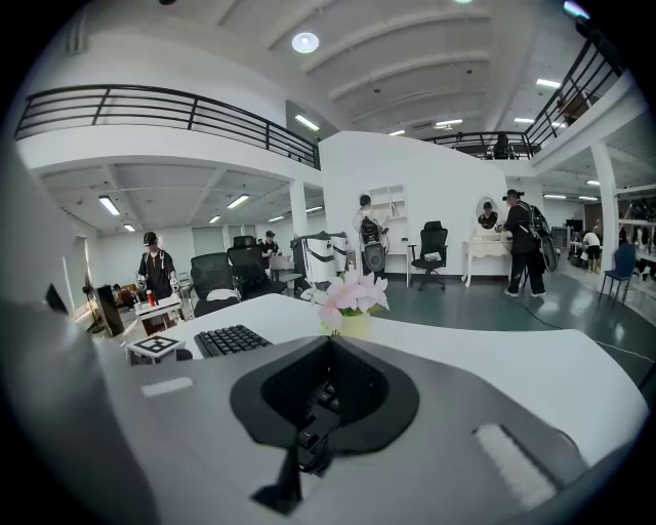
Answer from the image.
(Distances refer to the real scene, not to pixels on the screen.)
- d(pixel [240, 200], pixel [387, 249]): 358.2 cm
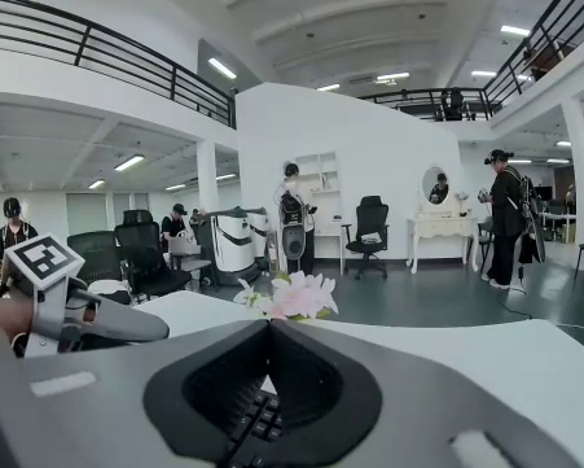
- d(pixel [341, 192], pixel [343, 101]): 146.4 cm
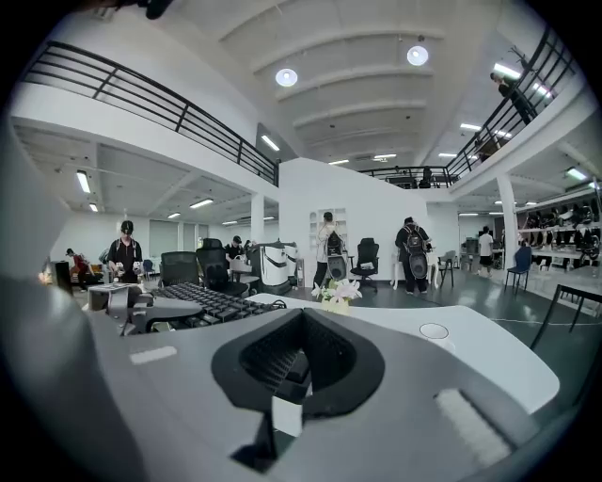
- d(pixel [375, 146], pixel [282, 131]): 396.1 cm
